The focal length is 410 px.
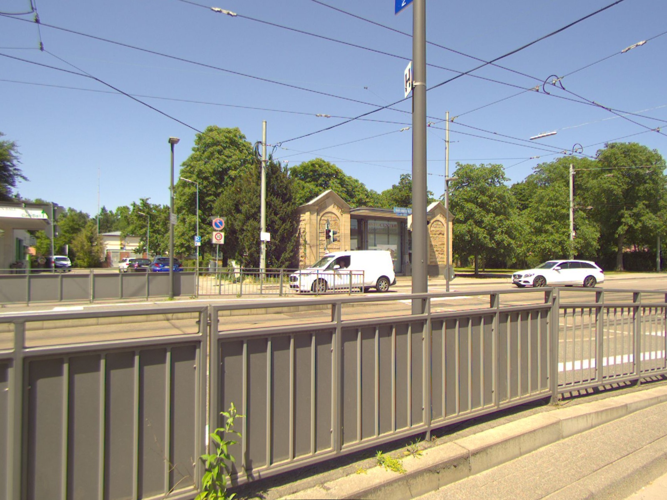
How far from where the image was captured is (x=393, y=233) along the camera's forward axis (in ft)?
93.7

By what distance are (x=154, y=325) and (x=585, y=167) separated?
51.4 metres

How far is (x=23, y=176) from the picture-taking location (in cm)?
2815

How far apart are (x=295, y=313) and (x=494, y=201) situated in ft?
86.4

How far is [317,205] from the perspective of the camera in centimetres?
2455

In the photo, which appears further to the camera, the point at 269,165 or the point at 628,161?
the point at 628,161

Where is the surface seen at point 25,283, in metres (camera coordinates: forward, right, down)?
(10.55, -7.99, 0.83)

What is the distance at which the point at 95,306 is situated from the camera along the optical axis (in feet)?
30.6

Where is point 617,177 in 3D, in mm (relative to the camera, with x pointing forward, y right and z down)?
(43968, 30193, -7368)

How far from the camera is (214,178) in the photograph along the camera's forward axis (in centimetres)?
3670

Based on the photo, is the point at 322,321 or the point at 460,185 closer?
the point at 322,321

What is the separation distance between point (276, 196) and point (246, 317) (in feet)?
47.6

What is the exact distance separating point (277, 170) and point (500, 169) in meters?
19.5

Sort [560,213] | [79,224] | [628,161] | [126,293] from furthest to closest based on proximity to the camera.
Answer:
[79,224], [628,161], [560,213], [126,293]

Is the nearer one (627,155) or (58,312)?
(58,312)

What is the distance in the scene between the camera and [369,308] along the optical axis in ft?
39.3

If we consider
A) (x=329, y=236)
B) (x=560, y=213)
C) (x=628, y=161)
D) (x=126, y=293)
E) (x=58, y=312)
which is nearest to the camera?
(x=58, y=312)

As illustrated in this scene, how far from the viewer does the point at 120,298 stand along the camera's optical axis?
1178cm

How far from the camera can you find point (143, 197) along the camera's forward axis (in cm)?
5723

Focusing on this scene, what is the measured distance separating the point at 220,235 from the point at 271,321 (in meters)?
13.4

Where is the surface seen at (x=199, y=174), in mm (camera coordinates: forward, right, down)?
(37122, -12115, -6569)

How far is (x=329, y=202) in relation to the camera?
81.7ft

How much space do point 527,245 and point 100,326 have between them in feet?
133
